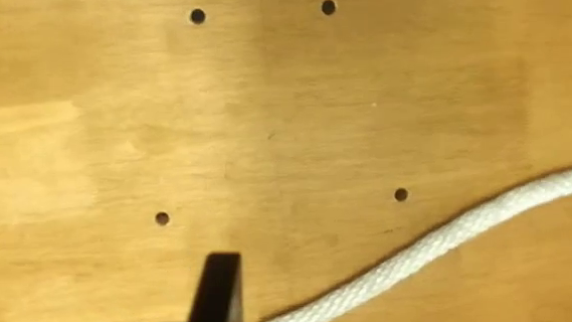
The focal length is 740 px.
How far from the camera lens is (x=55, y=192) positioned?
48.5 cm

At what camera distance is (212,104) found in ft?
1.556

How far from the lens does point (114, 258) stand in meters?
0.497

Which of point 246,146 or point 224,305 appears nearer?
point 224,305

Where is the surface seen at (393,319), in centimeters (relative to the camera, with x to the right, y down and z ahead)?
(7.6, 11.2, 51.4)

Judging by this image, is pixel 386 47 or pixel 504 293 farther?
pixel 504 293

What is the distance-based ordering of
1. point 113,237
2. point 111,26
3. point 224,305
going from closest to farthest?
point 224,305 < point 111,26 < point 113,237

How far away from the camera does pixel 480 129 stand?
1.585ft

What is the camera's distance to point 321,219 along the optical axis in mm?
495

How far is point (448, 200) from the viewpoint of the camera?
1.622 feet

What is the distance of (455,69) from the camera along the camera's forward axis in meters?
0.473

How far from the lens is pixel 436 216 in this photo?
49.7 cm

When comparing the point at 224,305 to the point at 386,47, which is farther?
the point at 386,47

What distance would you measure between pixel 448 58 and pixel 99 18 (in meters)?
0.219

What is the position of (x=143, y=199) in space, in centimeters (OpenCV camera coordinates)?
(-9.4, 2.6, 48.8)

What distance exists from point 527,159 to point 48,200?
1.041ft

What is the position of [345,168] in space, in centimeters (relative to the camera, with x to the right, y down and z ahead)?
(3.9, 0.5, 48.7)

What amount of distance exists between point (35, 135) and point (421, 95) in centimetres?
24.8

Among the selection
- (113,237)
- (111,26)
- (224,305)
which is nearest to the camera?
(224,305)

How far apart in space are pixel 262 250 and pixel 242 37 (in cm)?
14.2

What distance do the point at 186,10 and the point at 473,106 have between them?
19.3 cm

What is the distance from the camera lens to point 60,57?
0.465 meters

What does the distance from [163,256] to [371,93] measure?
6.94 inches
